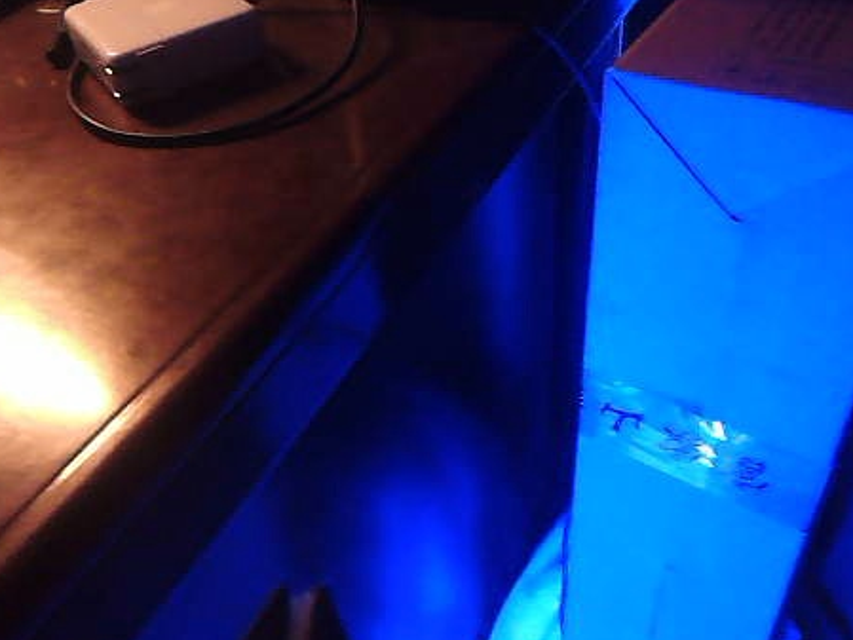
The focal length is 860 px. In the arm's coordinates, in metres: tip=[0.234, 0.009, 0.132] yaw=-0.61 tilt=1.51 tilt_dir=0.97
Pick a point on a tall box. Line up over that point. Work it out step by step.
Tall box: pixel (732, 365)
Spot straight below the gripper: below the image
Error right in the image: about 0.135 m
Error up in the image: about 0.227 m
Image right, in the arm's axes = (cos(yaw), sin(yaw)) = (cos(-0.61), sin(-0.61)) = (0.820, -0.573)
Image up, in the arm's axes = (-sin(yaw), cos(yaw)) = (0.573, 0.820)
Move = error right * image right + error up * image up = 0.135 * (0.820, -0.573) + 0.227 * (0.573, 0.820) = (0.241, 0.109) m
Target = tip + move = (0.234, 0.009) + (0.241, 0.109) = (0.475, 0.118) m
Length of the move = sqrt(0.241^2 + 0.109^2) = 0.265 m
Lined up before the move (within 0.02 m)? 0.265 >= 0.02, so no
